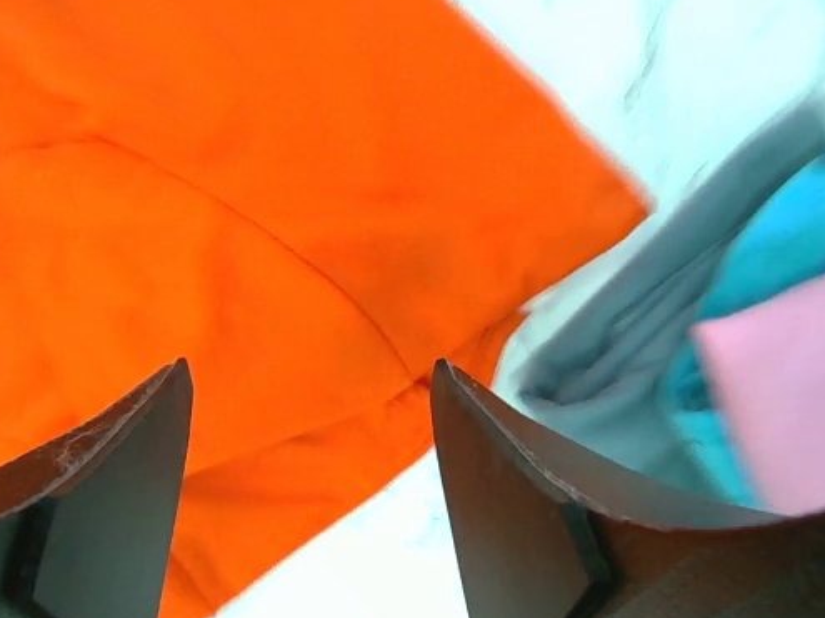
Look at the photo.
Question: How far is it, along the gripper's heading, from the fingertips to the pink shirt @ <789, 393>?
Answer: I'd say 46 millimeters.

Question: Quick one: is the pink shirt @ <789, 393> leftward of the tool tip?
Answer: no

